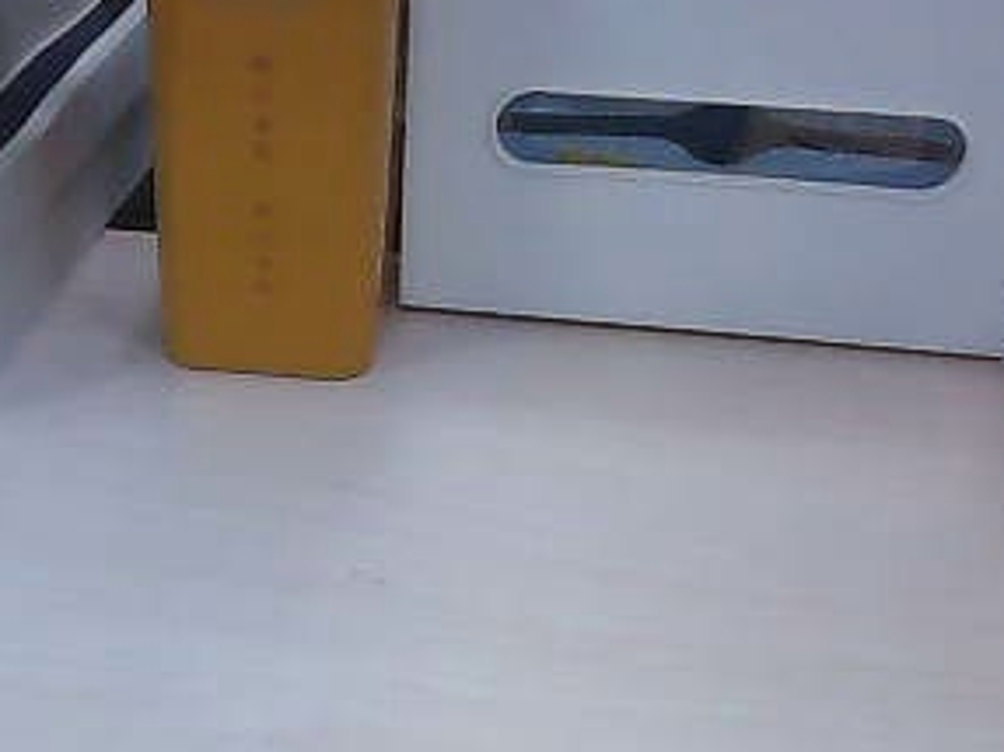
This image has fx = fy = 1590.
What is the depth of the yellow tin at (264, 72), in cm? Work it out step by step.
Real span ≈ 6.1 cm
Edge pixels: (153, 64), (397, 82)
Span in pixels = sqrt((397 - 153)^2 + (82 - 64)^2) = 245 px
Depth = focal length * real span / span in pixels = 1590 * 6.1 / 245 = 39.6 cm
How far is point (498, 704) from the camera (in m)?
0.33
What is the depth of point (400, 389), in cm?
43.3
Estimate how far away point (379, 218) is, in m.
0.42
